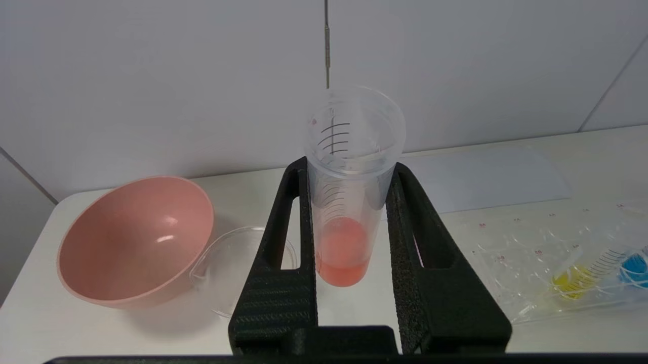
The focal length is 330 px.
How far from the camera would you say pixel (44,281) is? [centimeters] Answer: 37.5 cm
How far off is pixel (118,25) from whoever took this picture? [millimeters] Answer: 313 mm
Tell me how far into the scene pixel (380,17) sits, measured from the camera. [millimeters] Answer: 343 mm
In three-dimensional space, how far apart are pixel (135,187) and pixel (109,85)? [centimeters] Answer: 11.6 cm
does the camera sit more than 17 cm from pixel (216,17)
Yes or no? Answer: yes
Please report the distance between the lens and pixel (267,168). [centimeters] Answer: 48.2 cm
